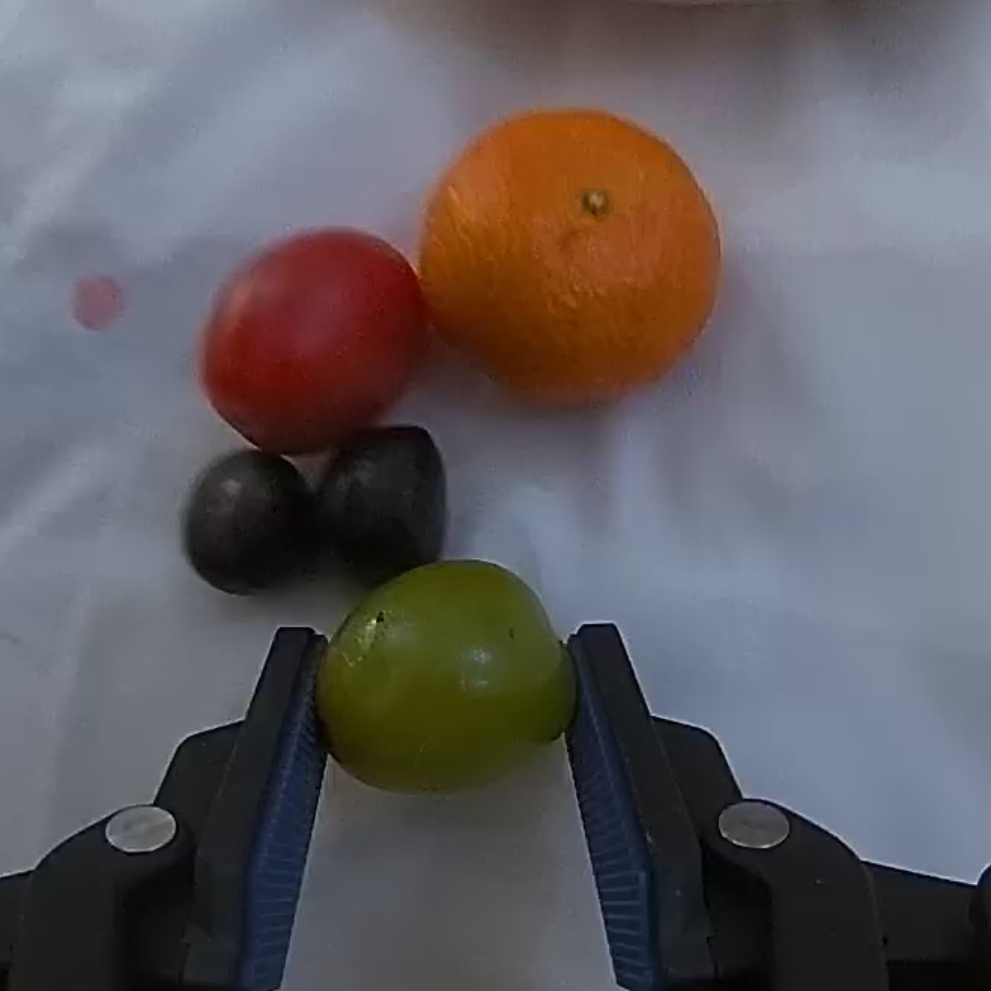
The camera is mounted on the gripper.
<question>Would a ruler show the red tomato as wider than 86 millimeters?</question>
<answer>No.</answer>
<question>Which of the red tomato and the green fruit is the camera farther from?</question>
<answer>The red tomato.</answer>
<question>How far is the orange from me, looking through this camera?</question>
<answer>Around 122 millimeters.</answer>
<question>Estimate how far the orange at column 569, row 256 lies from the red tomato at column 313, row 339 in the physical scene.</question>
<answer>Around 38 millimeters.</answer>
